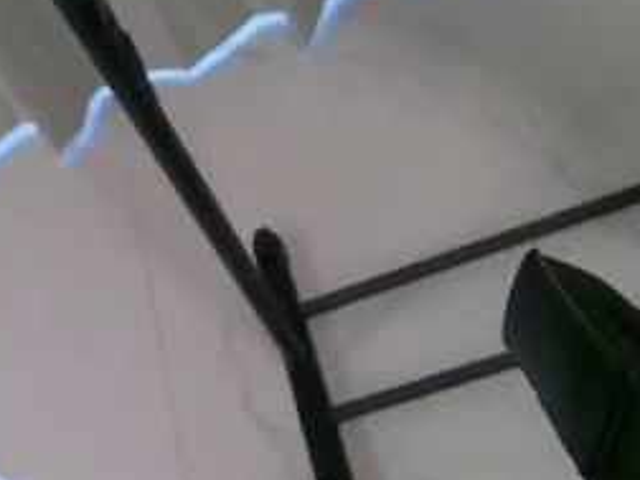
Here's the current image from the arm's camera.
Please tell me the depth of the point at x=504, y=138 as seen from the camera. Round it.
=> 43 inches
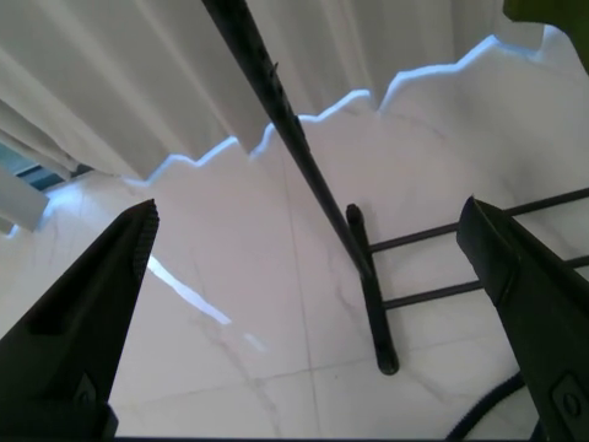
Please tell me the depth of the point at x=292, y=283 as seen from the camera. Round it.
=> 39 inches
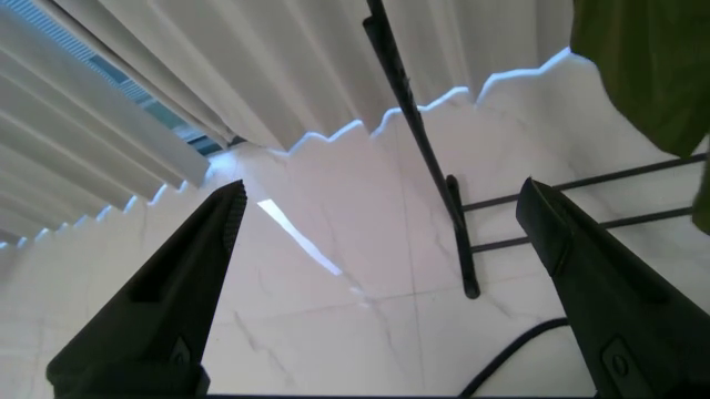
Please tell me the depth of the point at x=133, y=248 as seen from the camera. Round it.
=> 69 inches
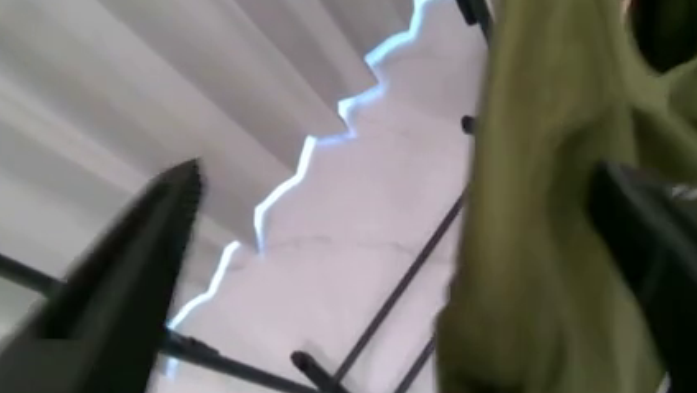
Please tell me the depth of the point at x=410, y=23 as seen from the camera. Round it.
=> 65 inches
